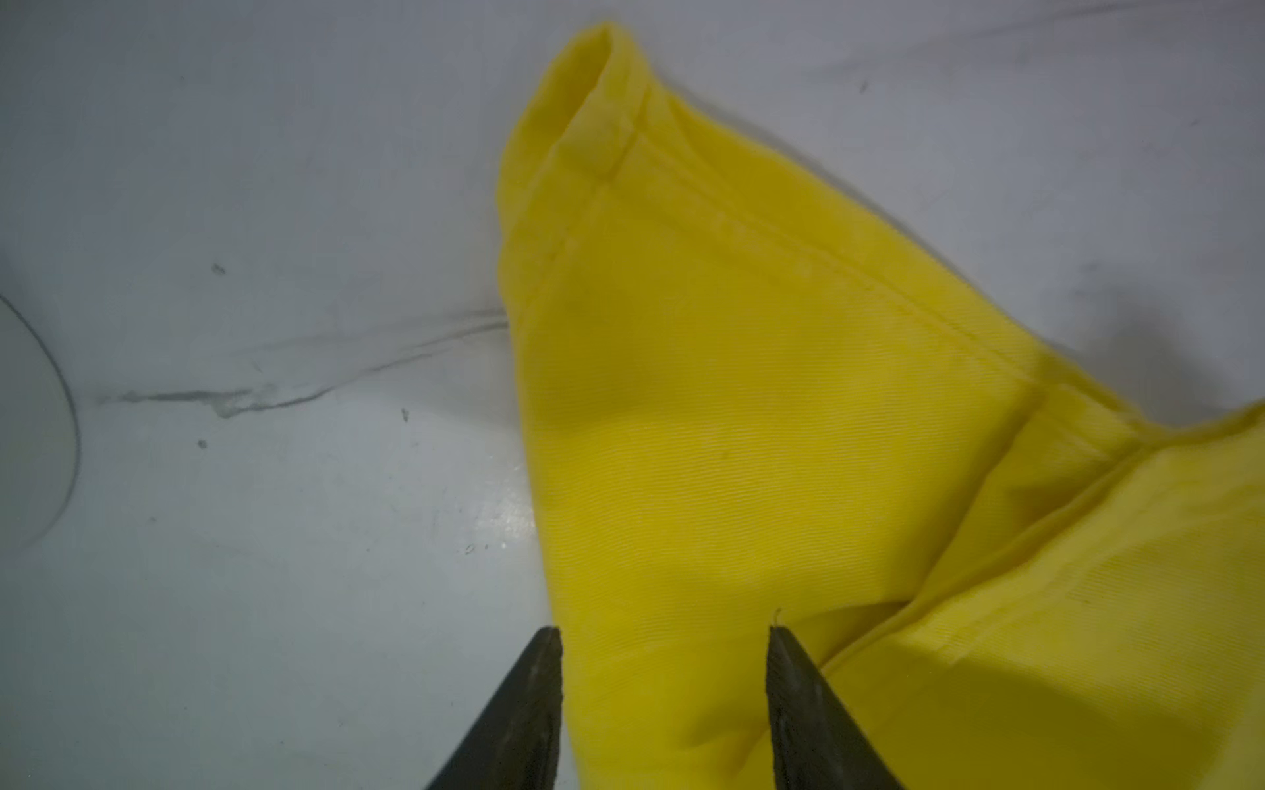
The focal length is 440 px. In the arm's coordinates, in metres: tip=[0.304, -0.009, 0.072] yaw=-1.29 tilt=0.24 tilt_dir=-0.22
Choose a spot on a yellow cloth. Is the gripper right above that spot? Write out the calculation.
Yellow cloth: pixel (814, 451)
Going straight down, the gripper lands at: (620, 519)
Error right in the image ≈ 0.064 m
Error up in the image ≈ 0.020 m
Image right, in the arm's axes = (cos(yaw), sin(yaw)) = (cos(-1.29), sin(-1.29)) = (0.277, -0.961)
Image up, in the arm's axes = (-sin(yaw), cos(yaw)) = (0.961, 0.277)
Move = error right × image right + error up × image up = 0.064 × (0.277, -0.961) + 0.020 × (0.961, 0.277) = (0.037, -0.056) m
New position = tip + move = (0.304, -0.009) + (0.037, -0.056) = (0.341, -0.065) m
Distance to move = √(0.037² + (-0.056)²) = 0.067 m
Lined up (within 0.02 m)? 0.067 ≥ 0.02, so no
